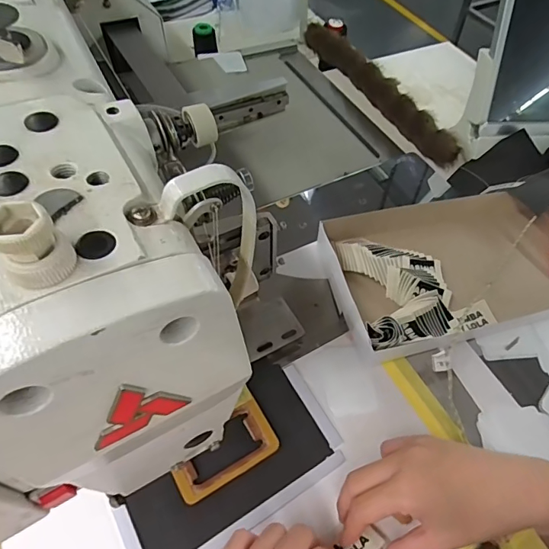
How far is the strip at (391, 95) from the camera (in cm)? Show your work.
Edges: (309, 23), (456, 160)
Real size ≈ 31.7 cm
Apparent size = √((456 − 309)² + (160 − 23)²) = 201 px
Focal length ≈ 440 px
Depth = focal length × real size ÷ apparent size = 440 × 31.7 ÷ 201 = 69.4 cm
